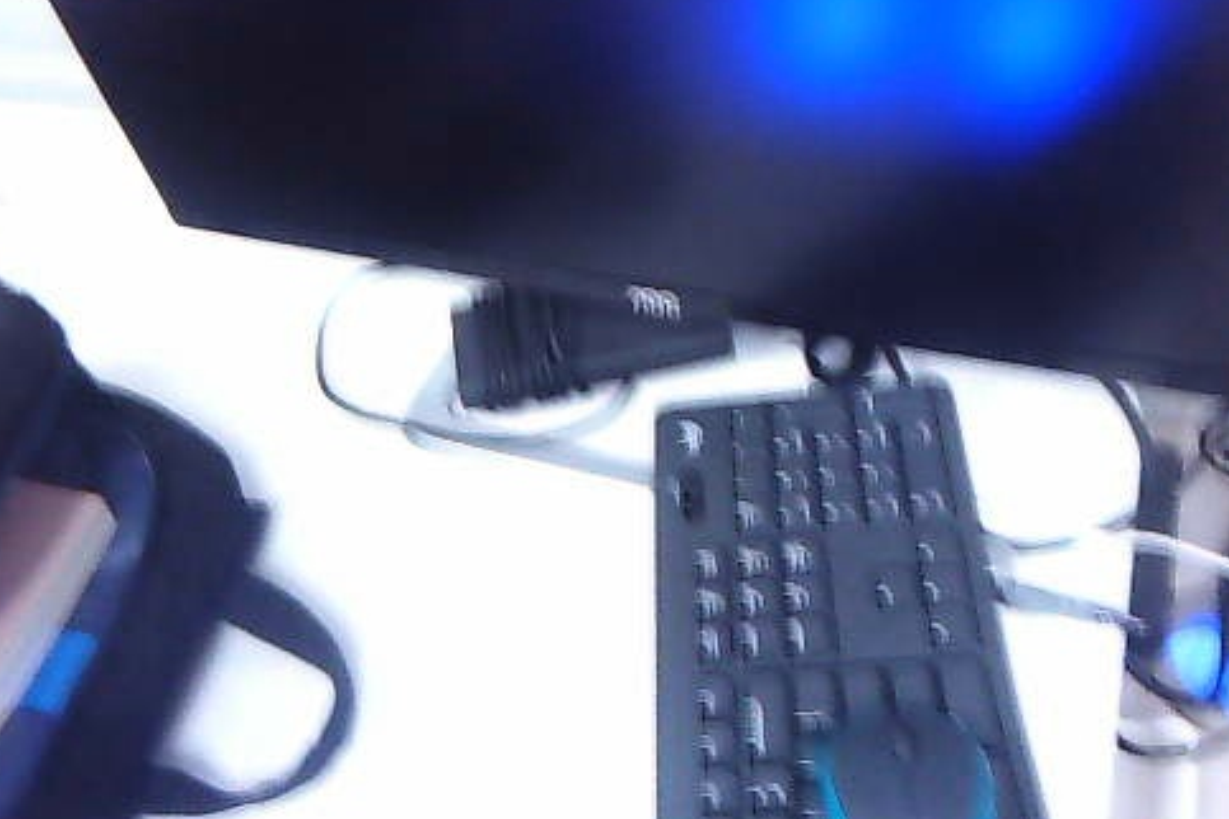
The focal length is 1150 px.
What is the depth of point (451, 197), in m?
0.514
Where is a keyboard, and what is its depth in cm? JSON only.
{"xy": [830, 642], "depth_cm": 47.7}
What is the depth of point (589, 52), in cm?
42.2
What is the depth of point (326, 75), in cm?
48.1
